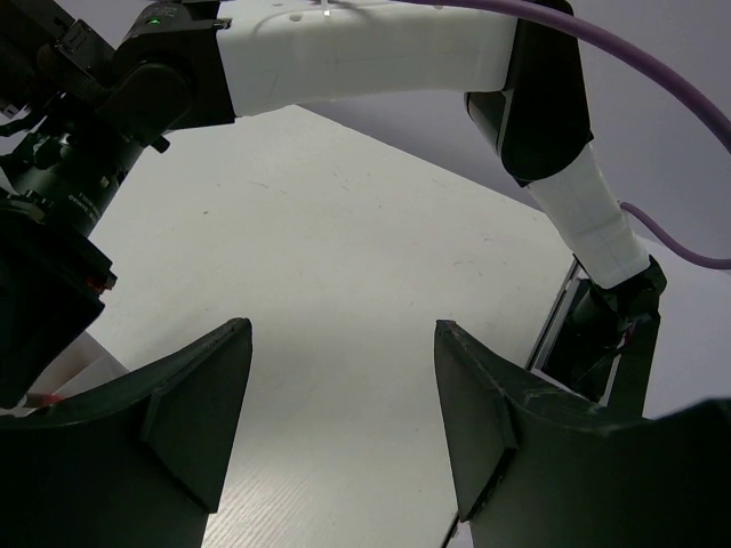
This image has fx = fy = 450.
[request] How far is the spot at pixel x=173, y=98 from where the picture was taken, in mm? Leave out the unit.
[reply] 256
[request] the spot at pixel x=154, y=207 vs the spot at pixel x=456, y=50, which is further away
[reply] spot at pixel x=154, y=207
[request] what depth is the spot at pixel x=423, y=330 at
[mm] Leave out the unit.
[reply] 552
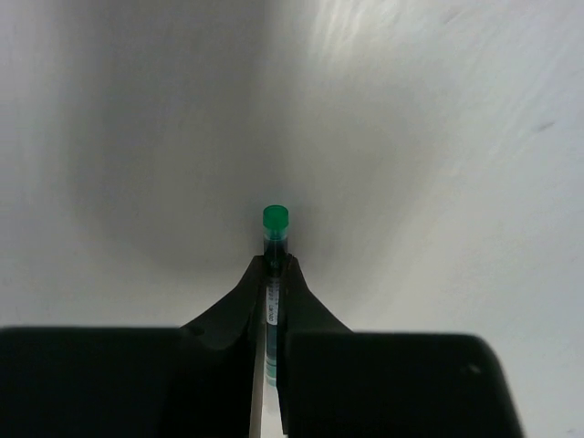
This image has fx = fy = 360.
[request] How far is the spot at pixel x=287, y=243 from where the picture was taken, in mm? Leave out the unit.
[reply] 149
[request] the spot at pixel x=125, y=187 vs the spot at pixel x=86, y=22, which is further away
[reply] spot at pixel x=125, y=187
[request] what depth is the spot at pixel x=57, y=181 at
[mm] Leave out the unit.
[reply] 129
